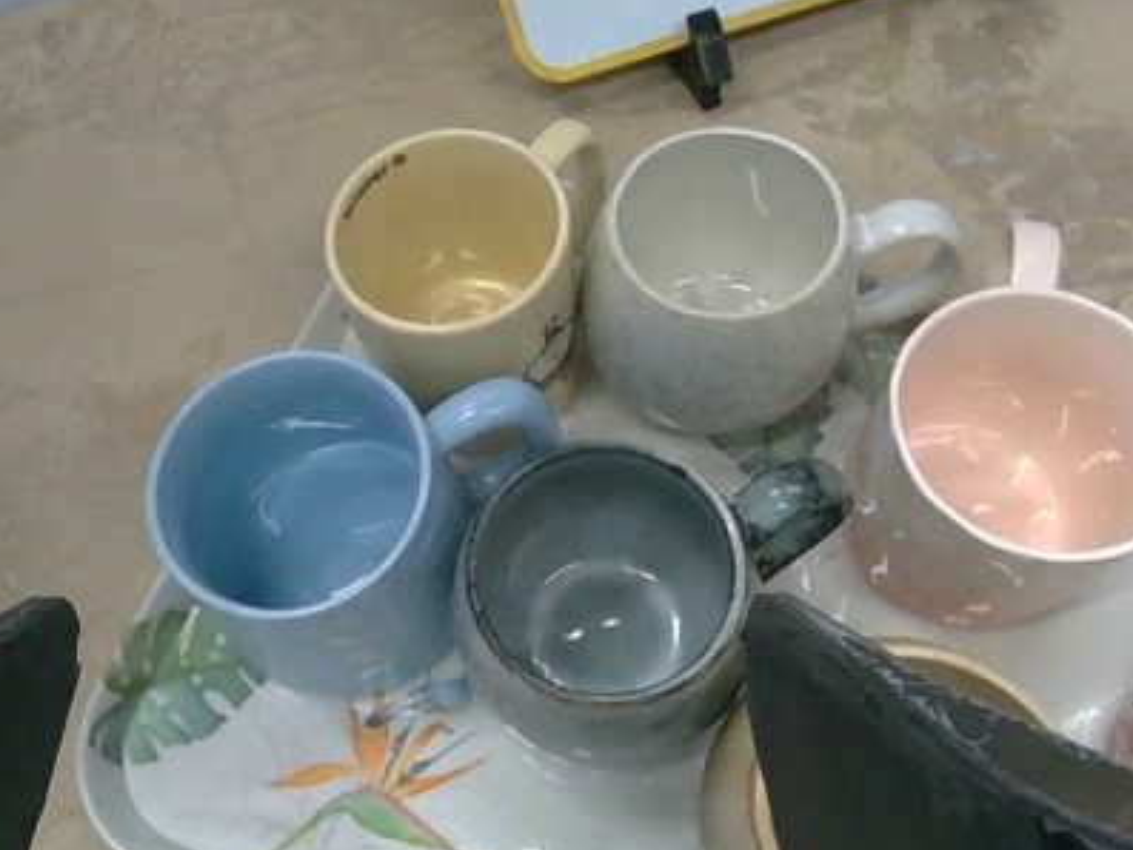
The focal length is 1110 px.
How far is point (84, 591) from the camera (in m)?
0.432
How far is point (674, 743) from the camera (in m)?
0.325
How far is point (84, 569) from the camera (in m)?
0.436
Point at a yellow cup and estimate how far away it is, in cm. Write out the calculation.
Pixel: (458, 229)
Opposite edges: (461, 131), (472, 384)
Span in pixels = √((472 - 461)² + (384 - 131)²) = 253 px
Actual span ≈ 8.8 cm
Depth = focal length · actual span / span in pixels = 1110 · 8.8 / 253 = 38.6 cm
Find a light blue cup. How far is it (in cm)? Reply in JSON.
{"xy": [312, 506], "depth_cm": 41.6}
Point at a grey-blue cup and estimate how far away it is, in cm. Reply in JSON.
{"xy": [609, 571], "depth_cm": 38.8}
